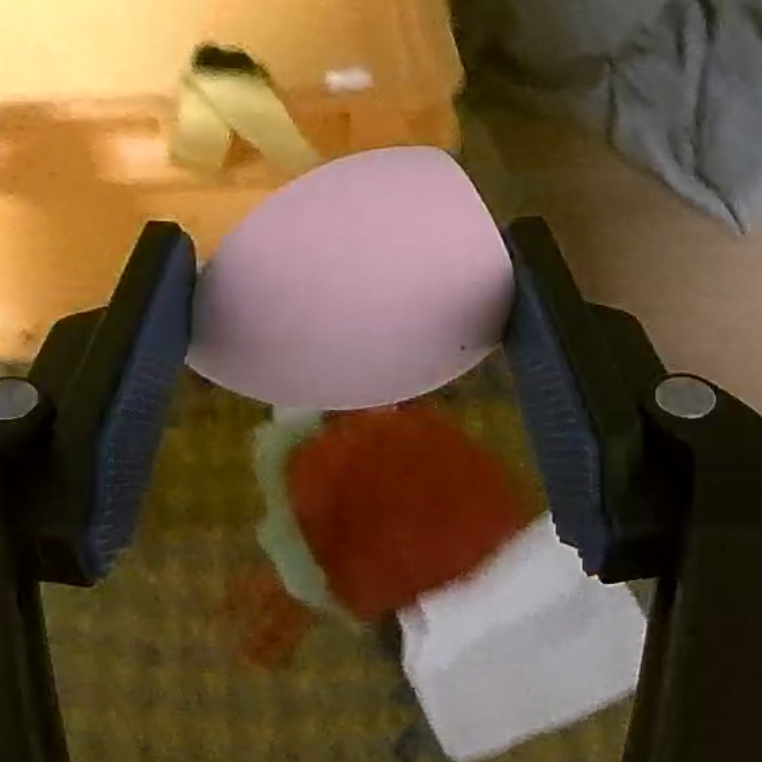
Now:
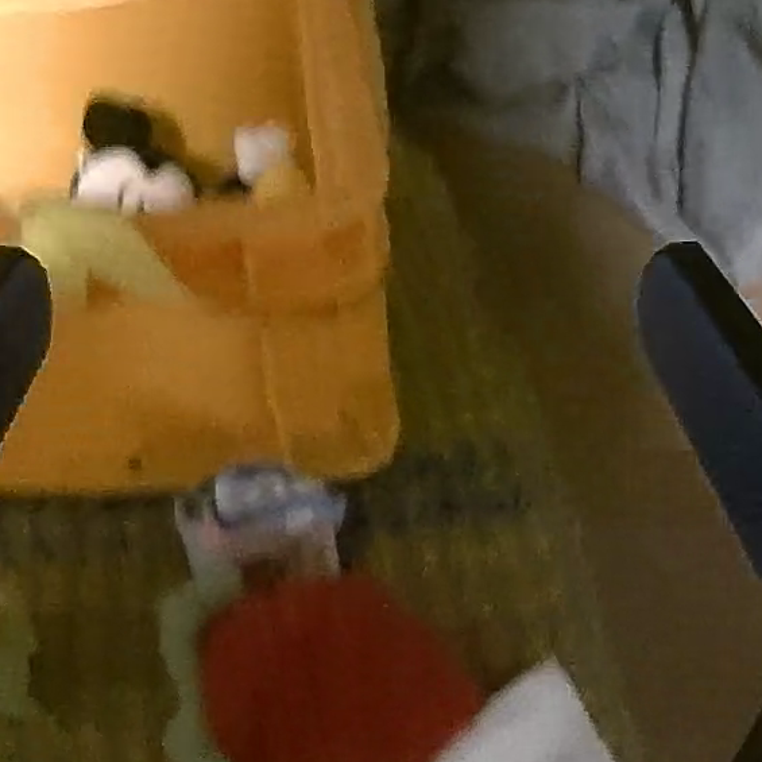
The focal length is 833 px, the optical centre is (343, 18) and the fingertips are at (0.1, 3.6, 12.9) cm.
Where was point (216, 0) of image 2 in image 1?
out of view
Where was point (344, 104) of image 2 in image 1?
[418, 56]
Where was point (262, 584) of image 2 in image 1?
[342, 419]
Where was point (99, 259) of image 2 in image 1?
[244, 122]
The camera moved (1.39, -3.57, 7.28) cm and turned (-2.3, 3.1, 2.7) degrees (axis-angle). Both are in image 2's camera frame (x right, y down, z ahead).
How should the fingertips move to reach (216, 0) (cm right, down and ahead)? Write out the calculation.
Match in image 1: out of view, so can't triangulate
Depth by eye ≈ 37.0 cm
Right of the camera = (x - centre x) * depth / focal length = (216 - 343) * 37.0 / 833 = -5.6 cm
Down from the camera = (y - centre y) * depth / focal length = (0 - 18) * 37.0 / 833 = -0.8 cm
From the fingertips = (right, down, depth) - fingertips = (-5.6, -0.8, 37.0) - (0.1, 3.6, 12.9) = (-5.7, -4.4, 24.1) cm
Between the fingers? no
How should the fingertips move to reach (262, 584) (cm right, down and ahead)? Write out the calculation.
Match in image 1: (342, 419)
Lens distortion: too large to triangulate
Depth by eye ≈ 21.2 cm
Right of the camera ≈ -2.5 cm
Down from the camera ≈ 17.4 cm
From the fingertips = (right, down, depth) - fingertips = (-2.5, 17.4, 21.2) - (0.1, 3.6, 12.9) = (-2.6, 13.8, 8.3) cm
Between the fingers? no
